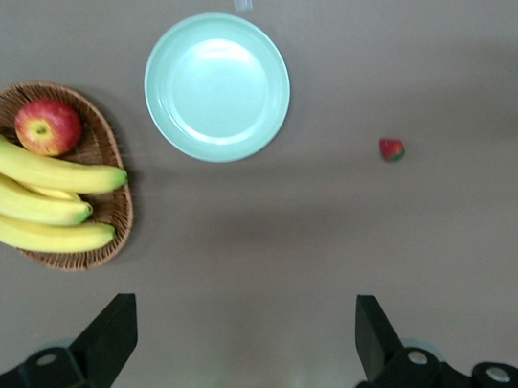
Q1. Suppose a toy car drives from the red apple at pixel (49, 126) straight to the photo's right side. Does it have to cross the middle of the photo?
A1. Yes.

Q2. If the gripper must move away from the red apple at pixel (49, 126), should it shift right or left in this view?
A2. Right.

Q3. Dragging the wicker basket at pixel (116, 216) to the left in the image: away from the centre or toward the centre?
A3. Away from the centre.

